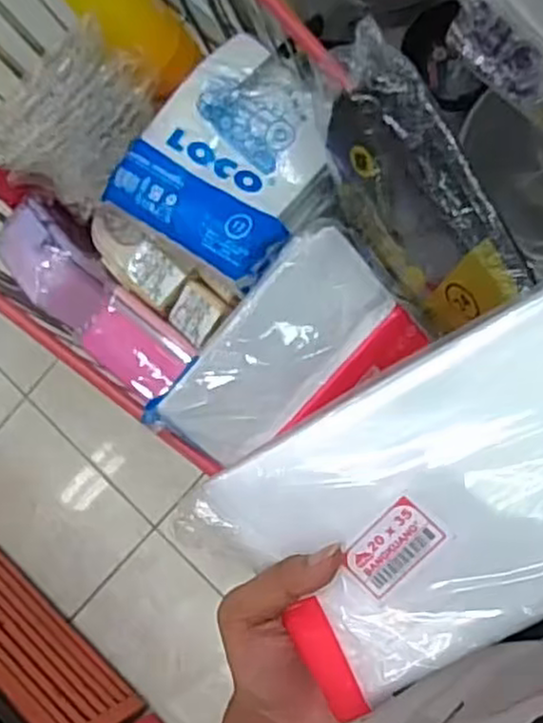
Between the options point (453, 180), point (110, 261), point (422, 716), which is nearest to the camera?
point (422, 716)

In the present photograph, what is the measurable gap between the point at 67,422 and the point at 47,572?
0.310 m

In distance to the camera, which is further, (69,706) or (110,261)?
(69,706)

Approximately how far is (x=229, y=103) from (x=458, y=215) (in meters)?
0.296

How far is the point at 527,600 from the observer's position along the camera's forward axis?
311 mm

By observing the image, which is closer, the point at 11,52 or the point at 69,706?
the point at 11,52

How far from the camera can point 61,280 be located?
2.581 feet

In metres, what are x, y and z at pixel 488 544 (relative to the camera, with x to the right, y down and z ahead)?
(0.100, 0.085, 0.316)

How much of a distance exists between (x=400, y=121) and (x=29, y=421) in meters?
1.176

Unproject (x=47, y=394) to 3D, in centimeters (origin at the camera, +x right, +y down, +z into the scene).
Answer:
(-45.6, 8.0, 152.8)

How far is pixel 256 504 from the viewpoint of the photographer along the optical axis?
33.2cm

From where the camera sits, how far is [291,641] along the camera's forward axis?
326 mm

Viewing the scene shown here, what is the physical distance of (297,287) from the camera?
2.080 feet

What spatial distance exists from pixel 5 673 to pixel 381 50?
107.4 centimetres

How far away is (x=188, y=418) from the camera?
0.641m

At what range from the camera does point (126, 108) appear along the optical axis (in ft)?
2.408

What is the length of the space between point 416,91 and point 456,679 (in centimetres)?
38.8

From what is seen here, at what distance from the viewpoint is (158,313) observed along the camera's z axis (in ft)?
2.435

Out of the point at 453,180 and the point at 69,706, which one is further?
the point at 69,706

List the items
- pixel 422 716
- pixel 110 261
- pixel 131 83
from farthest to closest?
1. pixel 110 261
2. pixel 131 83
3. pixel 422 716

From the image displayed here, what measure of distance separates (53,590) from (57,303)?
86.5 cm

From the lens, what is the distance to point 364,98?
545mm

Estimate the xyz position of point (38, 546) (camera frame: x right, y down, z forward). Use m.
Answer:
(-0.473, 0.384, 1.461)
